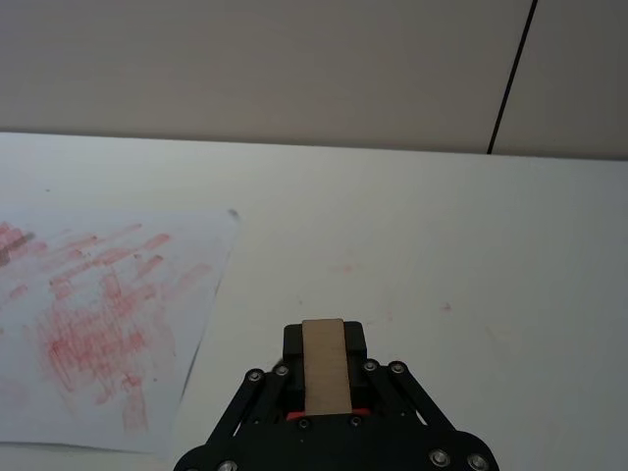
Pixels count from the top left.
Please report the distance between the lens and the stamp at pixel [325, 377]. 14.6 cm.
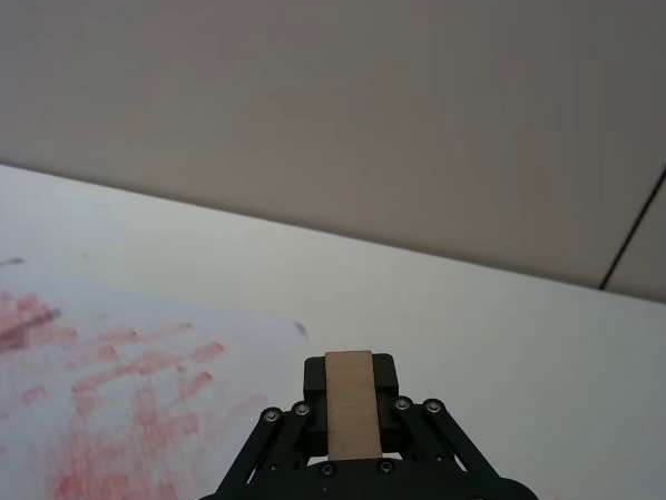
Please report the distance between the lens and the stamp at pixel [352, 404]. 14.8 cm.
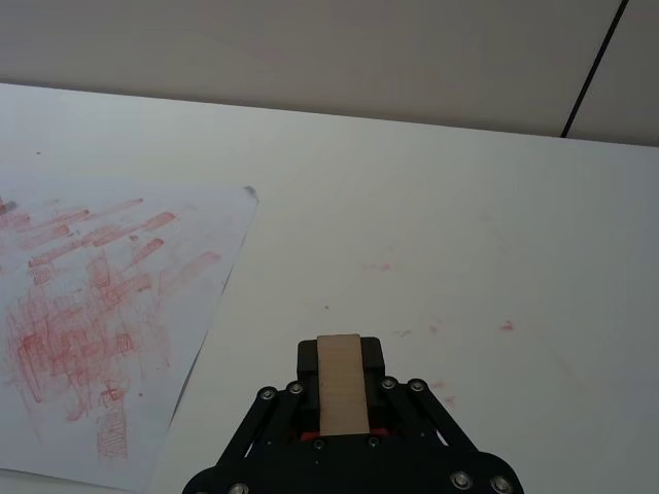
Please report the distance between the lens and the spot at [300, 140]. 36.7 cm.
